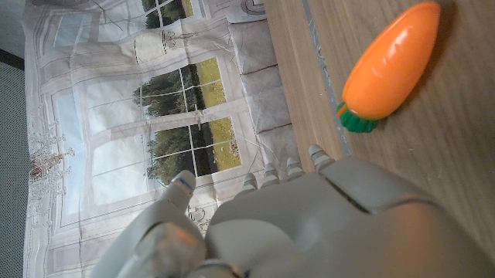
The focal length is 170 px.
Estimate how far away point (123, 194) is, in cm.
46.1
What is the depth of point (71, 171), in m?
0.53
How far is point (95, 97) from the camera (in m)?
0.53
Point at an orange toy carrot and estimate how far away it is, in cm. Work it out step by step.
Position in the image: (389, 69)
Opposite edges: (368, 49), (415, 83)
Size in the image = √((415 − 368)² + (83 − 49)²) = 58 px
Real size ≈ 3.6 cm
Distance from the camera = focal length × real size ÷ size in the image = 170 × 3.6 ÷ 58 = 10.6 cm
